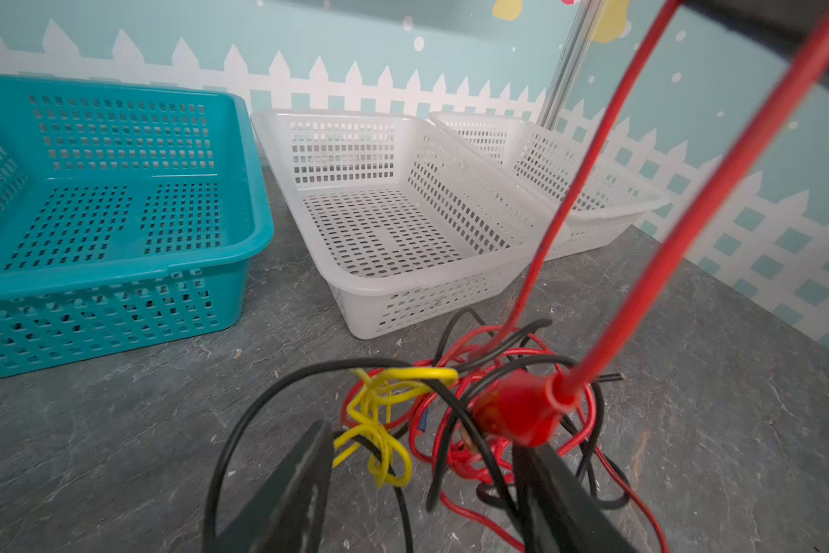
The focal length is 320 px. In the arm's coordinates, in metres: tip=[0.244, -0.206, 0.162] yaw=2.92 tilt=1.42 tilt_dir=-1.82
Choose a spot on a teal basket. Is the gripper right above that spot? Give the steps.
Teal basket: pixel (115, 219)
Going straight down, the gripper lands: below the picture
Error right in the picture ≈ -0.319 m
Error up in the picture ≈ 0.275 m
Picture right, in the arm's axes = (cos(yaw), sin(yaw)) = (cos(2.92), sin(2.92)) = (-0.976, 0.220)
Picture up, in the arm's axes = (-sin(yaw), cos(yaw)) = (-0.220, -0.976)
Move = error right × picture right + error up × picture up = -0.319 × (-0.976, 0.220) + 0.275 × (-0.220, -0.976) = (0.251, -0.339) m
Target = tip + move = (0.244, -0.206) + (0.251, -0.339) = (0.495, -0.545) m
Distance to move = √(0.251² + (-0.339)²) = 0.422 m
Lined up (within 0.02 m)? 0.422 ≥ 0.02, so no
